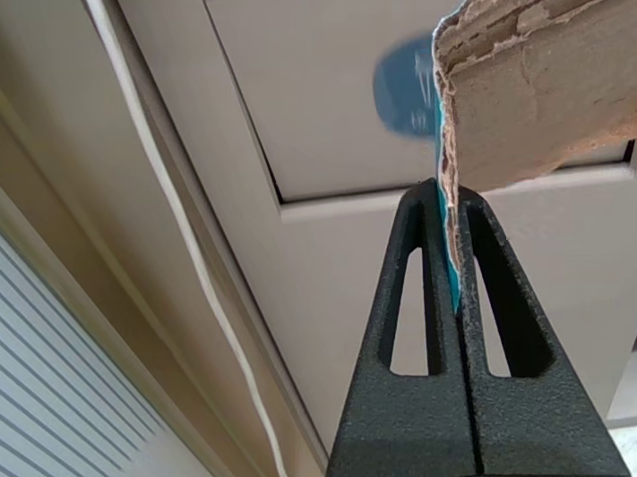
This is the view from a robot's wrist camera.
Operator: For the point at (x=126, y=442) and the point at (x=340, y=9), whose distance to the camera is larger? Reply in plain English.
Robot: As for the point at (x=126, y=442) and the point at (x=340, y=9), the farther away is the point at (x=126, y=442).
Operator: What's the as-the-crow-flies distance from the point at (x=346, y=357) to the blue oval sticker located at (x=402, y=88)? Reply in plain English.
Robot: Going straight from the point at (x=346, y=357) to the blue oval sticker located at (x=402, y=88) covers 14.5 inches.
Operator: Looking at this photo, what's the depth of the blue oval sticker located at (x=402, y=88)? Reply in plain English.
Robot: The blue oval sticker located at (x=402, y=88) sits 16.3 inches from the camera.
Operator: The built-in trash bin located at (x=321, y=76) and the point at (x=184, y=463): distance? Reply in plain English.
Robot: The Euclidean distance from the built-in trash bin located at (x=321, y=76) to the point at (x=184, y=463) measures 16.7 inches.
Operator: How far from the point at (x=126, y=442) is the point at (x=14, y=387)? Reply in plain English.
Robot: The real-world distance between the point at (x=14, y=387) and the point at (x=126, y=442) is approximately 5.7 inches.
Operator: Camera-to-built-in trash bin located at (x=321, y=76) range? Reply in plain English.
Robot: In camera coordinates, the built-in trash bin located at (x=321, y=76) has a depth of 16.0 inches.
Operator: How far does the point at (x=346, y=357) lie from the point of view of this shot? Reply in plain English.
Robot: The distance from the camera to the point at (x=346, y=357) is 27.0 inches.
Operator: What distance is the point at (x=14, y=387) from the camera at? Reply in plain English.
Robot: The point at (x=14, y=387) is at a depth of 15.9 inches.
